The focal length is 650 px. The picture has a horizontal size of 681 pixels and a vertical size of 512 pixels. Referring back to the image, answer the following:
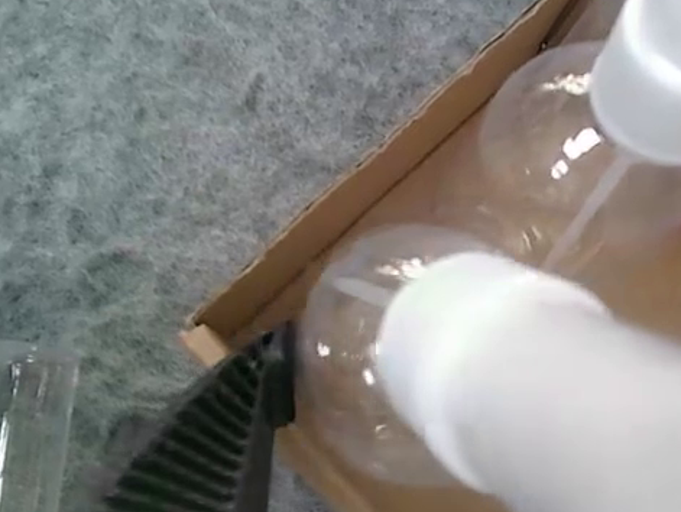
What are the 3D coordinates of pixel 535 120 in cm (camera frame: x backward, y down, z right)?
(-12.5, -2.6, 3.8)

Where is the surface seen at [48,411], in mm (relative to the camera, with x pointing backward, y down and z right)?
(-180, 41, -77)

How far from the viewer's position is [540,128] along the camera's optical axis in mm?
124

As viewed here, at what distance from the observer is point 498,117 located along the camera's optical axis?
13.6cm

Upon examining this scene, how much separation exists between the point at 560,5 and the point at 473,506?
0.515 ft

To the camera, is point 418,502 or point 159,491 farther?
point 418,502

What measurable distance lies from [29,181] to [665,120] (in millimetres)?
174

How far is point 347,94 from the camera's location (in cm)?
22.1

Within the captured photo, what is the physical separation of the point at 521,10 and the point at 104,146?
156 mm

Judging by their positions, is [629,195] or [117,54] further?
[117,54]

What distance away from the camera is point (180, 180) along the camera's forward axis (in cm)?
20.5

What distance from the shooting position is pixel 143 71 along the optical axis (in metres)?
0.21

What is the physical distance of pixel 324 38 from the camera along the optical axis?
0.745 feet

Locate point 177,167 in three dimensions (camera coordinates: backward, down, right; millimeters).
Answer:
(-206, -28, -50)

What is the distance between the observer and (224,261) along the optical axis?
199 millimetres

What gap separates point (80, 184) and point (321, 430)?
11.1 centimetres

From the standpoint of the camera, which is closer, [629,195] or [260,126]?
[629,195]

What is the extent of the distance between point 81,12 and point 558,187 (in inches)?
6.73

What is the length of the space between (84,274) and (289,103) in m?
0.08

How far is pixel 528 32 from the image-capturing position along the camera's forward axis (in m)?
0.20

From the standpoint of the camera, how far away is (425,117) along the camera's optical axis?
18.2 cm
